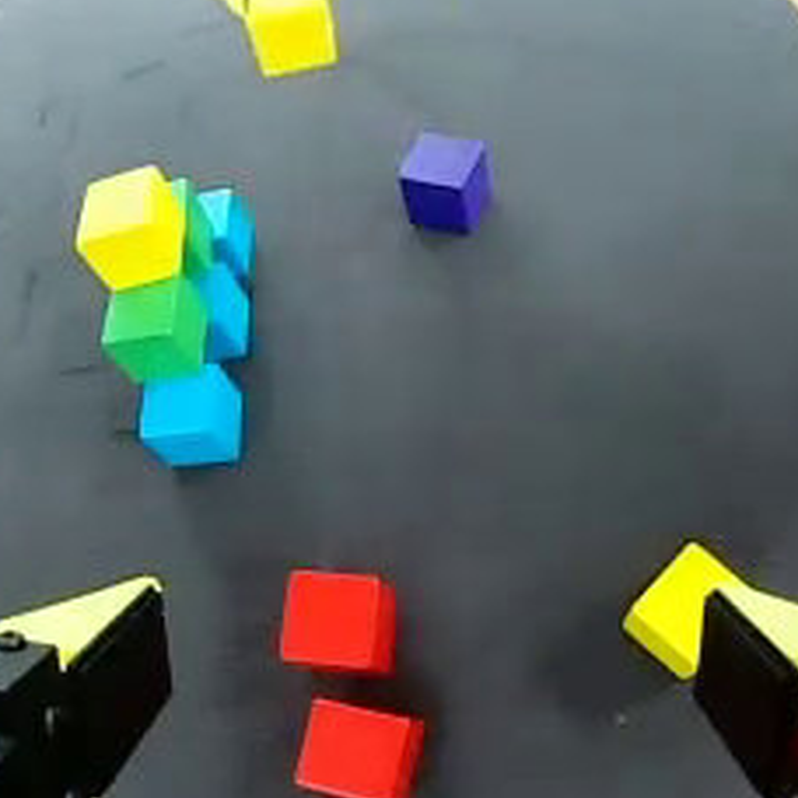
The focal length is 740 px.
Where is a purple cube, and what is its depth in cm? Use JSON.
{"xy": [446, 169], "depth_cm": 31.3}
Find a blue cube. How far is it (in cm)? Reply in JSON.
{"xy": [190, 414], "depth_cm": 26.6}
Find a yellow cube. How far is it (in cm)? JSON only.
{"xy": [134, 218], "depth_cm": 24.2}
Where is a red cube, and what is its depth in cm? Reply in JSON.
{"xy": [362, 754], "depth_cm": 19.3}
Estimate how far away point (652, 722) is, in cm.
21.0
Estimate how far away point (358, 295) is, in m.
0.32
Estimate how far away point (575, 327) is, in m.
0.30
